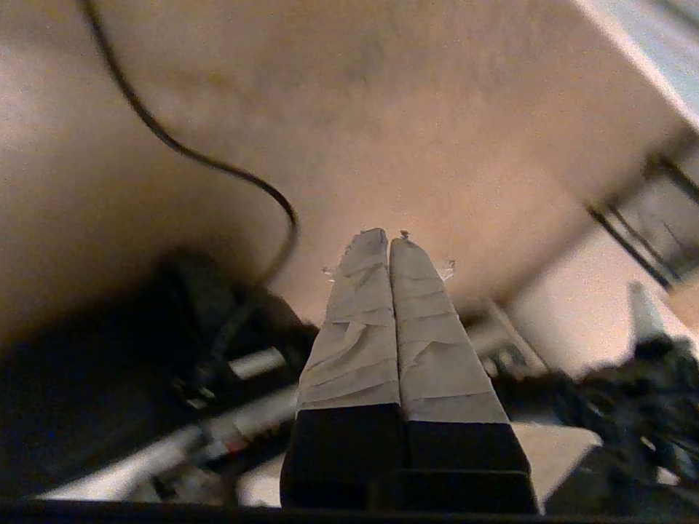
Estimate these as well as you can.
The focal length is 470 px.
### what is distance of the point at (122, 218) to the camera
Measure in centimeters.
56.9 cm

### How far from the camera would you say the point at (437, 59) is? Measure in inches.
28.8 in

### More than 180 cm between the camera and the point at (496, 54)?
no

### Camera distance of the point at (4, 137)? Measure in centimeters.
41.5 cm

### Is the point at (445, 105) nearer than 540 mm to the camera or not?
no

